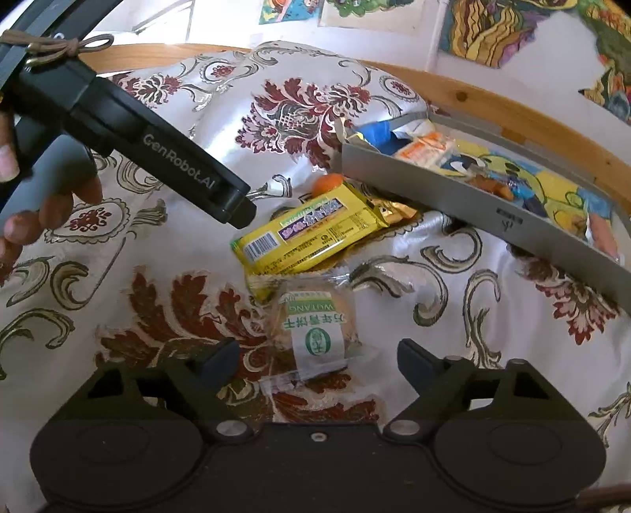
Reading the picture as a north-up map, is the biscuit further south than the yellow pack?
Yes

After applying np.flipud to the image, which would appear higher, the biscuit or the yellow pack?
The biscuit

